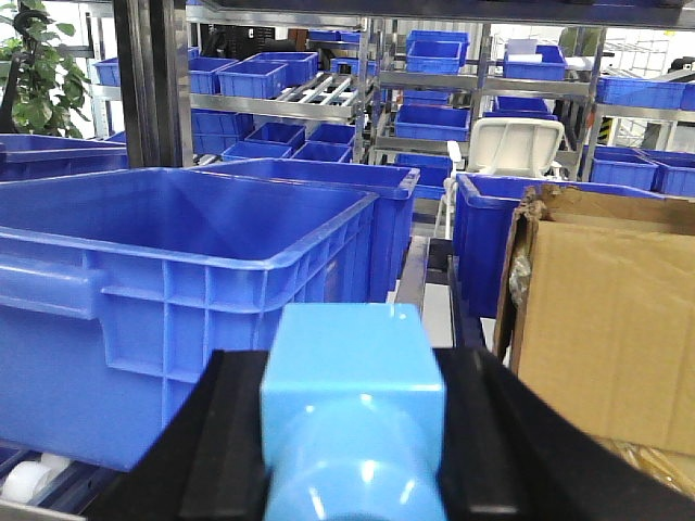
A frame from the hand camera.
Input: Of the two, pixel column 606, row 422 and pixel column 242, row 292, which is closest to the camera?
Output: Pixel column 242, row 292.
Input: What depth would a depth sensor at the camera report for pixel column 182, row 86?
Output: Approx. 97.1 cm.
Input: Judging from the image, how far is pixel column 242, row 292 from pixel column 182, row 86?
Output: Approx. 75.7 cm.
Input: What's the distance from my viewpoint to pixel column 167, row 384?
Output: Approx. 34.1 cm.
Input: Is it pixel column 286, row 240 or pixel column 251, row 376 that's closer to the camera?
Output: Pixel column 251, row 376.
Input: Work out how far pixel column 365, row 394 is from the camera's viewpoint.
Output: Approx. 8.8 cm.
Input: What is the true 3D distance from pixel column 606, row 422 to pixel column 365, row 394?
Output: Approx. 39.2 cm.
